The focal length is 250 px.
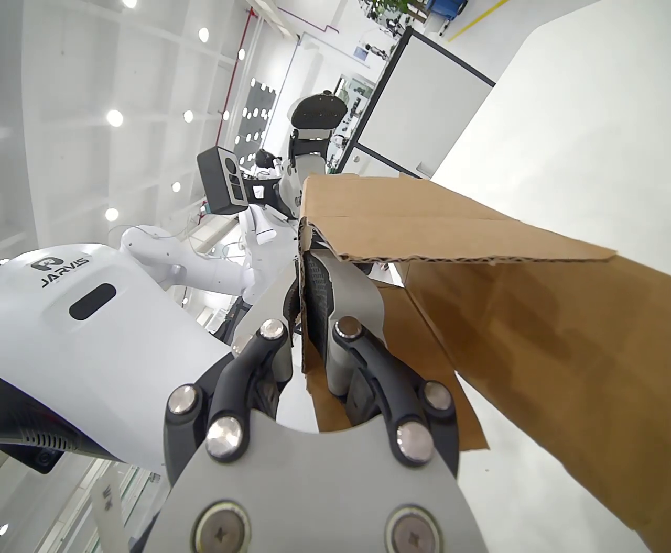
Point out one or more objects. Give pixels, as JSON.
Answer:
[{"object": "carton", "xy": [524, 314]}]

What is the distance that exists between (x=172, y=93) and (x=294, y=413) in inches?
224.48

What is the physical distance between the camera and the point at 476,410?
0.860ft

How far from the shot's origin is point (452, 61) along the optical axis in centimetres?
74.7

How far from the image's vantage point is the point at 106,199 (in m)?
3.78

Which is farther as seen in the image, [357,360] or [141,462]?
[141,462]

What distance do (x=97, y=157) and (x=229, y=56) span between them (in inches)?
144.88

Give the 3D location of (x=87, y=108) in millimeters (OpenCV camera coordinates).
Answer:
(-3058, -2080, 3032)

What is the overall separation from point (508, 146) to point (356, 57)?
6508 millimetres

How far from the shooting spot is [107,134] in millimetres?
3435

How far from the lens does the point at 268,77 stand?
18.729ft

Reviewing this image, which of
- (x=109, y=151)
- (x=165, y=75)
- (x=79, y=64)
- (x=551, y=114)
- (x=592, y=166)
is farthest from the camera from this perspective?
(x=165, y=75)

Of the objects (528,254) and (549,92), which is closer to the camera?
(528,254)

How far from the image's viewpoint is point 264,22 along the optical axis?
17.351 ft

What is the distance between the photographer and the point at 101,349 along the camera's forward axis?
31.0 centimetres

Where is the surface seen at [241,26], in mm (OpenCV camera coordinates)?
(-1770, -5219, 5114)

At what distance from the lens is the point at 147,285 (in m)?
0.41

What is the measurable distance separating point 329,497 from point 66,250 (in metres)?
0.49
